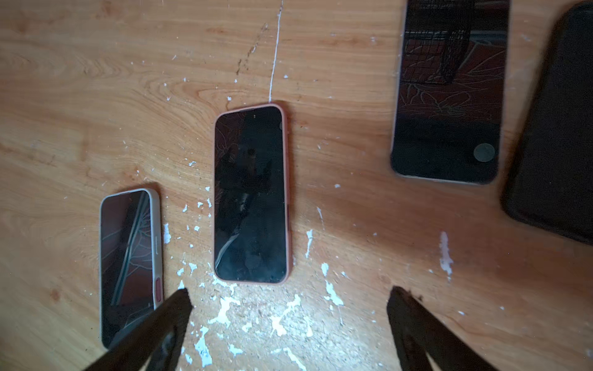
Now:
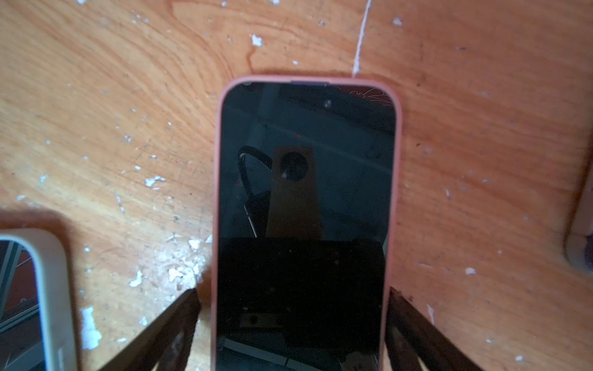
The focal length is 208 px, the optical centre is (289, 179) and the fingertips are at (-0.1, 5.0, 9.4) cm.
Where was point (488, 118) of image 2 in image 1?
[334, 108]
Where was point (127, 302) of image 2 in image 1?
[181, 219]
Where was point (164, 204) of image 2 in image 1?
[196, 172]
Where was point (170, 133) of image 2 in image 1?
[197, 142]
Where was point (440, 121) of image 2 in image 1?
[311, 114]
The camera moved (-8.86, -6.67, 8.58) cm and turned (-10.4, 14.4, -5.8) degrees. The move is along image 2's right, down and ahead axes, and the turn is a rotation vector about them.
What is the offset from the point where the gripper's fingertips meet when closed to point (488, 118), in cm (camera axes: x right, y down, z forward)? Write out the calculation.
In image 1: (334, 108)
Lens distortion: small
Without the rotation = (334, 108) rotated by (10.4, -14.4, 5.8) degrees = (292, 68)
Disparity in x = 292 − 488 = -196 px
Pixels from centre = 292 − 289 = 3 px
Depth = (focal length × move right − pixels from centre × move ahead) / disparity = (208 × (-8.86) − 3 × 8.58) / (-196) = (-1842.88 − 25.74) / (-196) = -1868.62 / (-196) = 9.5 cm
Right of the camera ≈ 9.1 cm
Down from the camera ≈ -2.6 cm
Offset = (right, down, depth) − fingertips = (9.1, -2.6, 9.5) − (-0.1, 5.0, 9.4) = (9.2, -7.6, 0.1) cm
Would the fingertips close on that exact spot? no
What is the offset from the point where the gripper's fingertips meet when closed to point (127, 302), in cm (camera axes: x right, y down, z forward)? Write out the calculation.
In image 1: (181, 219)
Lens distortion: small
Without the rotation = (181, 219) rotated by (10.4, -14.4, 5.8) degrees = (103, 169)
Disparity in y = 169 − 302 = -133 px
Pixels from centre = 169 − 179 = -10 px
Depth = (focal length × move down − pixels from centre × move ahead) / disparity = (208 × (-6.67) − (-10) × 8.58) / (-133) = (-1387.36 − (-85.8)) / (-133) = -1301.56 / (-133) = 9.8 cm
Right of the camera ≈ -7.6 cm
Down from the camera ≈ 5.4 cm
Offset = (right, down, depth) − fingertips = (-7.6, 5.4, 9.8) − (-0.1, 5.0, 9.4) = (-7.5, 0.4, 0.4) cm
Would the fingertips close on that exact spot? no
